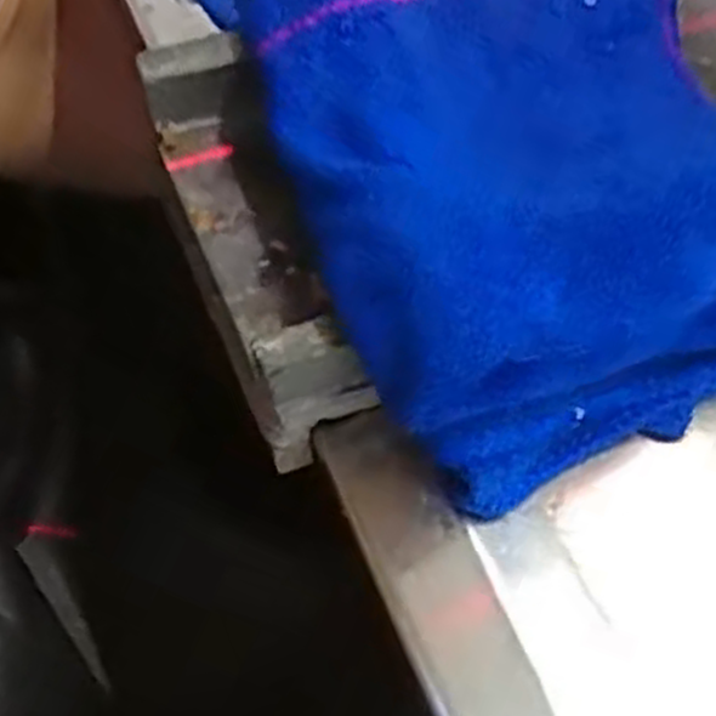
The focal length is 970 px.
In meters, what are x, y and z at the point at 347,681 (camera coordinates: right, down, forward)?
(-0.004, 0.132, 0.386)

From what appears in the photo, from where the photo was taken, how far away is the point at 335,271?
0.210m

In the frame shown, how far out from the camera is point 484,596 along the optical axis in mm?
213

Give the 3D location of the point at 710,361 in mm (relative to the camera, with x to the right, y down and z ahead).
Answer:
(87, 1, 234)

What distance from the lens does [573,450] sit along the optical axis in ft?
0.762

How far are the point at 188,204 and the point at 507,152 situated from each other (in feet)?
0.271

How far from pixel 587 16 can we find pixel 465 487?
131 mm

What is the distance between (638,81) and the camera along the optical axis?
0.845 feet

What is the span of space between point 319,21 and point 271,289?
6.6cm

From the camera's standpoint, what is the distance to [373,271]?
206 mm

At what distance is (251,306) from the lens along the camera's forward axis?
0.243m

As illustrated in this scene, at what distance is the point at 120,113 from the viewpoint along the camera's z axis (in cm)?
37.9

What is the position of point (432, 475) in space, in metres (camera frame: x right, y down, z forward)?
(0.018, 0.028, 0.227)

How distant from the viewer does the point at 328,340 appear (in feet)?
0.704

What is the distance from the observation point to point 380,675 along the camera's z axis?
38.5cm

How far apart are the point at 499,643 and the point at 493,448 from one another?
44 millimetres
